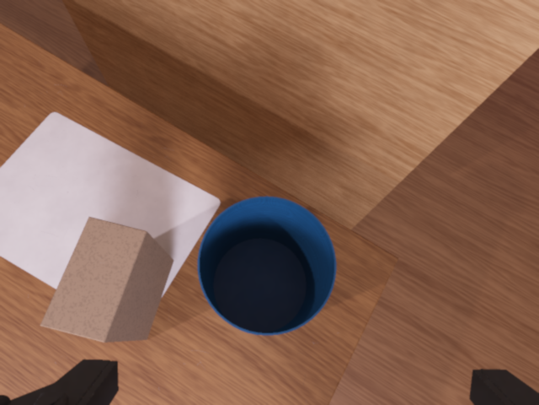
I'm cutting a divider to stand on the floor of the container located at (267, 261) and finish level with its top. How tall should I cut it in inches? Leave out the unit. 6.1
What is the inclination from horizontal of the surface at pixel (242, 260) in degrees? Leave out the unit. 0
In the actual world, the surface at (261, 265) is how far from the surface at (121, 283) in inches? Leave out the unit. 7.9
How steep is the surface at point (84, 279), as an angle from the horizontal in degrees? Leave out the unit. 0
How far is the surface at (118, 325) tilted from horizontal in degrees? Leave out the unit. 90
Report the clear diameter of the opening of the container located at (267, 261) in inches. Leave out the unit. 4.9
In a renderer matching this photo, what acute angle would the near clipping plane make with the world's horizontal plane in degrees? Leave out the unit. 21
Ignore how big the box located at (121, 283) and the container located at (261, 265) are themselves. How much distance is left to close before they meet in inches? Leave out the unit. 2.2
